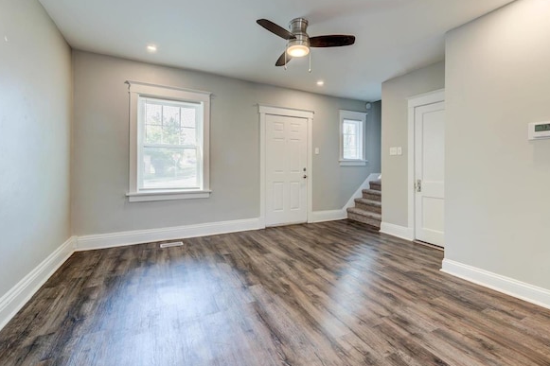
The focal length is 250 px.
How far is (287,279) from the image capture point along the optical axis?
254cm

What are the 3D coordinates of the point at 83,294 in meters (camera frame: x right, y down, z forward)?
(-1.70, 0.99, 2.22)

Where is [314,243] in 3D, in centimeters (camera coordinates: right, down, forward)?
(60, 91, 375)

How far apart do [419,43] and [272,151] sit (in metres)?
2.71

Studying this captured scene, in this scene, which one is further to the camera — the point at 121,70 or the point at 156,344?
the point at 121,70

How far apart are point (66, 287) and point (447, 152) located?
4.09 meters

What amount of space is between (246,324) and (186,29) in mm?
2984

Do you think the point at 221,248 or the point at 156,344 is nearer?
the point at 156,344

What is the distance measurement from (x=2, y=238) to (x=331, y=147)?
4.86 metres

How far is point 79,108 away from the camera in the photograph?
10.8 ft

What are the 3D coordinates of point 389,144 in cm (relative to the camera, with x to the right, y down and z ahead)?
(197, -67, 427)

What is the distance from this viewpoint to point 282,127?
4743 mm

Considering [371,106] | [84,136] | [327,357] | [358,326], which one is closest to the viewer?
[327,357]

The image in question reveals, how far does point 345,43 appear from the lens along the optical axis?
252cm

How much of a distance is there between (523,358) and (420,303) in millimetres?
668

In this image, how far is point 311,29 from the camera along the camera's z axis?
273 centimetres

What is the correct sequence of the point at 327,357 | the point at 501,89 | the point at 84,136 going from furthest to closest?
the point at 84,136
the point at 501,89
the point at 327,357

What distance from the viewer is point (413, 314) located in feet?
6.36

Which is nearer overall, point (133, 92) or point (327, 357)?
point (327, 357)

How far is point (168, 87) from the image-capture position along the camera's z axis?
3.75 metres

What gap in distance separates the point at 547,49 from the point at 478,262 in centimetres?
197

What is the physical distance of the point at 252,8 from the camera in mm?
2350

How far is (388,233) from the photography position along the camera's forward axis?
14.1ft
